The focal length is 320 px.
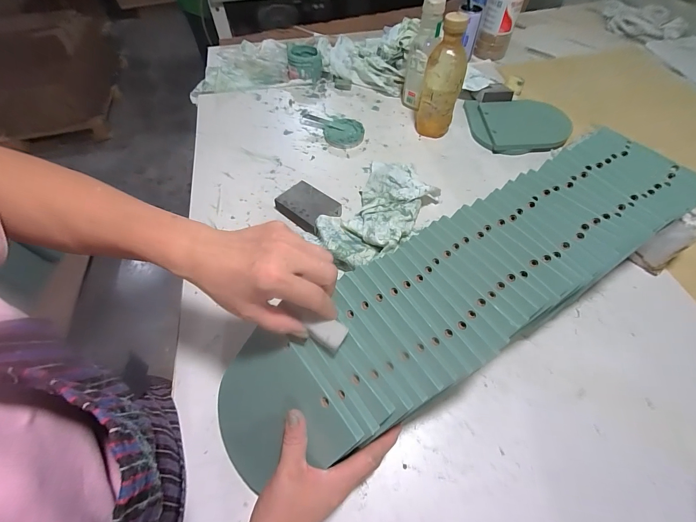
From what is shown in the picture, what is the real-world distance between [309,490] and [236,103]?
2.620ft

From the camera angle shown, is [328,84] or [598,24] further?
[598,24]

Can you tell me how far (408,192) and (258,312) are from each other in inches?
14.45

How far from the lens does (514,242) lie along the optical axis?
0.376m

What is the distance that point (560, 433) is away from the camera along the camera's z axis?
38.8 centimetres

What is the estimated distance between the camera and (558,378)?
424 mm

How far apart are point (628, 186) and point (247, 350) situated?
0.507m

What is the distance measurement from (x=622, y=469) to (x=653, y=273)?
1.021 feet

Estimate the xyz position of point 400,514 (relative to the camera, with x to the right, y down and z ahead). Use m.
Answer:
(0.057, 0.273, 0.344)

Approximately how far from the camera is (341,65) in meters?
0.812

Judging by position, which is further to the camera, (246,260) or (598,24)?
(598,24)

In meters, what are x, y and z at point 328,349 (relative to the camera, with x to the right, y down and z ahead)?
(-0.019, 0.086, 0.310)

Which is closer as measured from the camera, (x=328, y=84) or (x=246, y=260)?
(x=246, y=260)

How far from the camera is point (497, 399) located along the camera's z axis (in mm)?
410

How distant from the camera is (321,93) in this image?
0.796m

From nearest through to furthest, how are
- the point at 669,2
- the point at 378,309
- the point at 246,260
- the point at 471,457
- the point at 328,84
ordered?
the point at 246,260 < the point at 378,309 < the point at 471,457 < the point at 328,84 < the point at 669,2

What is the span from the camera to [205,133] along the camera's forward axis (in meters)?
0.711

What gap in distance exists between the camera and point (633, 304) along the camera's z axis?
1.577 ft

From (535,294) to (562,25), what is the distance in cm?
115.7

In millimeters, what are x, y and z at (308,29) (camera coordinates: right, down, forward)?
(-122, -714, 988)

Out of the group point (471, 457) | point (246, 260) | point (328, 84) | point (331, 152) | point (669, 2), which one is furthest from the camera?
point (669, 2)

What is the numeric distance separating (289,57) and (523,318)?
0.820m

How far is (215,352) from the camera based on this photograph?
453mm
